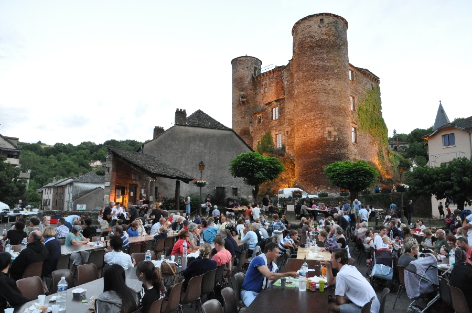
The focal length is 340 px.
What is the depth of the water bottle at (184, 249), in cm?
703.9
